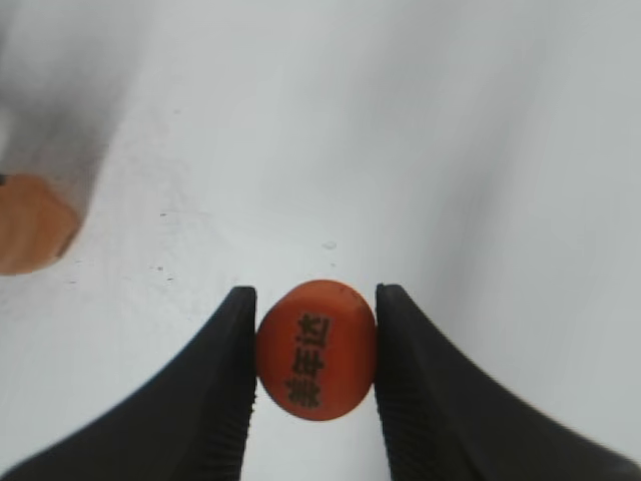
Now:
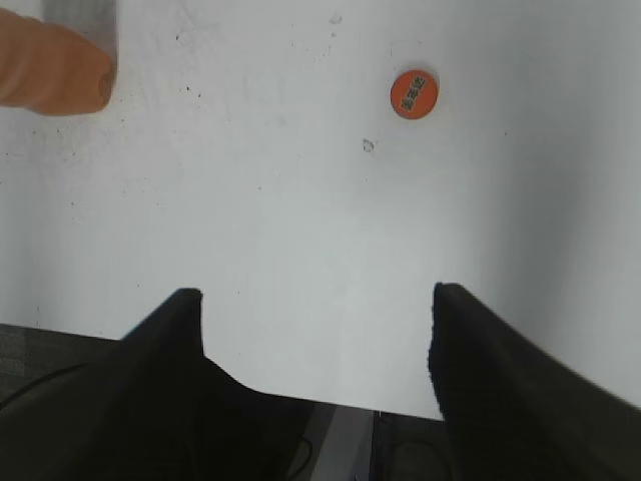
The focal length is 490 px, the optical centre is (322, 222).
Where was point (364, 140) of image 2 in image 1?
hidden
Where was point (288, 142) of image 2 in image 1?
hidden
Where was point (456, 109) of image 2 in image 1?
hidden
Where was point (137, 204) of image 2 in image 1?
[64, 372]
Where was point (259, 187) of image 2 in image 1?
hidden
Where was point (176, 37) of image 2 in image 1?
[161, 214]
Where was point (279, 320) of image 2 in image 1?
out of view
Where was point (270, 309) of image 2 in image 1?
out of view
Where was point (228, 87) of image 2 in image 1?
[204, 280]
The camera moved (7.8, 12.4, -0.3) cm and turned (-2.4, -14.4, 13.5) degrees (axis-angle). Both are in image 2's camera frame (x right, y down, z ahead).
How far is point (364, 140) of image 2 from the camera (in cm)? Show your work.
In image 1: hidden, so can't triangulate
Depth ≈ 32.2 cm
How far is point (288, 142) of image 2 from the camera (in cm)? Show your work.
In image 1: hidden, so can't triangulate
Depth ≈ 33.2 cm
